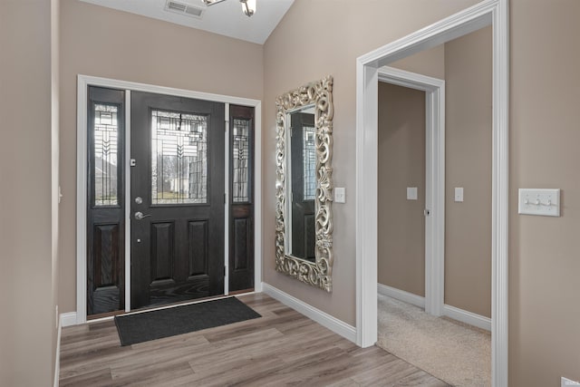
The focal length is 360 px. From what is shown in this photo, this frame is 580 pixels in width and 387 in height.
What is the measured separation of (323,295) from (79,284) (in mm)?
2126

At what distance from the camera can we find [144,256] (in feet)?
11.5

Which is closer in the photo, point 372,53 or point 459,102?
point 372,53

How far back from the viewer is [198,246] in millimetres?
3762

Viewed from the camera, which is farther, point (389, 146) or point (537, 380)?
point (389, 146)

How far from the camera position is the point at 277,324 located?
3148 mm

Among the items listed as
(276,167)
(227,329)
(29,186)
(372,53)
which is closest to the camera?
(29,186)

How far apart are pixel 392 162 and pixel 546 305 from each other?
8.25 feet

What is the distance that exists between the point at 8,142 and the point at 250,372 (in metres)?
1.85

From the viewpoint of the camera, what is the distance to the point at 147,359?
8.27ft

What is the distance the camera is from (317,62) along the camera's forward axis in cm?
320

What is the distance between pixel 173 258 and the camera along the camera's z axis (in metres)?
3.64

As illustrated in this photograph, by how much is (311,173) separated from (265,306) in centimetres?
143

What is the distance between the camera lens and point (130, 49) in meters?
3.41

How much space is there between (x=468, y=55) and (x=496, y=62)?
1.58 meters

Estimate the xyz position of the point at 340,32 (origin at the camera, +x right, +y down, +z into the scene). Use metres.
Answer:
(0.40, -1.30, 2.91)

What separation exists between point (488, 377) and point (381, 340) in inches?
30.1

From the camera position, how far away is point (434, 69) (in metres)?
3.30

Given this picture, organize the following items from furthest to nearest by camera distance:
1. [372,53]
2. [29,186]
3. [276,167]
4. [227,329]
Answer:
[276,167], [227,329], [372,53], [29,186]

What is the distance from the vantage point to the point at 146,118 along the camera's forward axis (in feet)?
11.5

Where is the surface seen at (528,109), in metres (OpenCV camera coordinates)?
(1.11, -0.39, 1.68)

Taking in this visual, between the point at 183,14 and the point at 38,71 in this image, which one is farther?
the point at 183,14

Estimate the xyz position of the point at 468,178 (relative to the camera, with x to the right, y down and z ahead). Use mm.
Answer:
(1573, -136, 3191)
